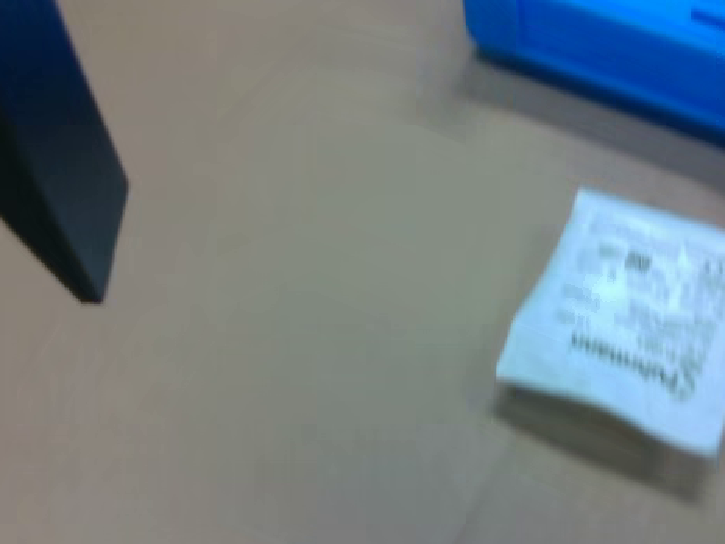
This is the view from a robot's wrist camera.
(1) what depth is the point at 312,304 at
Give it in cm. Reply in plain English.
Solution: 36.2 cm.
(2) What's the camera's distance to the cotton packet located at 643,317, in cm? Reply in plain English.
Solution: Approximately 31.3 cm.
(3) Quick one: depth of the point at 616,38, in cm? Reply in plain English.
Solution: Somewhere near 35.7 cm.
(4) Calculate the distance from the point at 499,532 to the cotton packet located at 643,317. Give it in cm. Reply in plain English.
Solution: roughly 8.4 cm
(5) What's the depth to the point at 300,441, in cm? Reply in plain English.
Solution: Looks like 33.0 cm.
